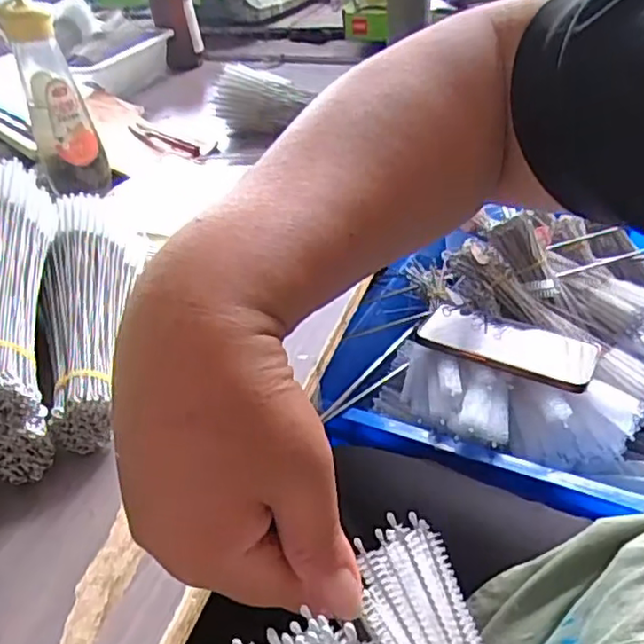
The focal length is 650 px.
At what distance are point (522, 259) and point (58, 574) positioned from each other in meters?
0.532

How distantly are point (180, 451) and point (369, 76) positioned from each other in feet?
0.553

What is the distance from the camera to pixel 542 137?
28.9 centimetres

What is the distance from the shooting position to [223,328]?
196 millimetres

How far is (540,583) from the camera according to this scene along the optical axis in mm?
425

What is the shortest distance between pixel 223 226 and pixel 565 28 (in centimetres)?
17.2

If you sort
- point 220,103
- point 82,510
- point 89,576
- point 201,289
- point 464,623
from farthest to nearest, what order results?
point 220,103
point 82,510
point 89,576
point 464,623
point 201,289

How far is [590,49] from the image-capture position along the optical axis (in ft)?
0.875

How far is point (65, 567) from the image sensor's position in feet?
1.172

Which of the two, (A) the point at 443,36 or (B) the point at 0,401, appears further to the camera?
(B) the point at 0,401

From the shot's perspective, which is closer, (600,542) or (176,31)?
(600,542)

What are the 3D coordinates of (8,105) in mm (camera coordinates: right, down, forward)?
(-391, -269, 829)

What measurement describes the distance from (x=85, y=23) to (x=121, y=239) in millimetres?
717

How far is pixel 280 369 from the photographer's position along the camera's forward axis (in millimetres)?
204

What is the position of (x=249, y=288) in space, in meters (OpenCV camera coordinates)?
(-0.022, -0.010, 0.203)

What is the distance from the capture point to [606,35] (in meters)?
0.262

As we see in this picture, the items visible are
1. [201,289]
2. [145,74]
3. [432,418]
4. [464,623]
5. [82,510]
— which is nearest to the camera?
[201,289]

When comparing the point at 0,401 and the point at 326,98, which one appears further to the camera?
the point at 0,401

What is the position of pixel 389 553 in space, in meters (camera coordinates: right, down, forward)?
(0.028, 0.097, 0.265)

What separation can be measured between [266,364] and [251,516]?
4.8 centimetres

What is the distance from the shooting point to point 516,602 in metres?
0.427

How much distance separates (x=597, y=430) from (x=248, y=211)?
1.510 feet

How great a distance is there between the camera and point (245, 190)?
231 millimetres
